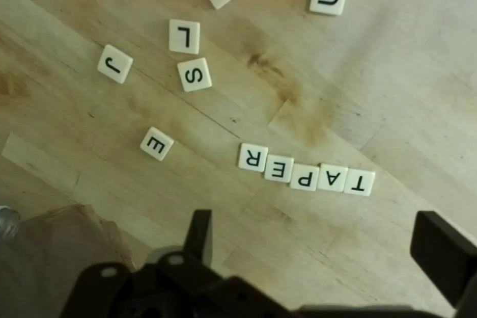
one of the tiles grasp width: 1.9 centimetres
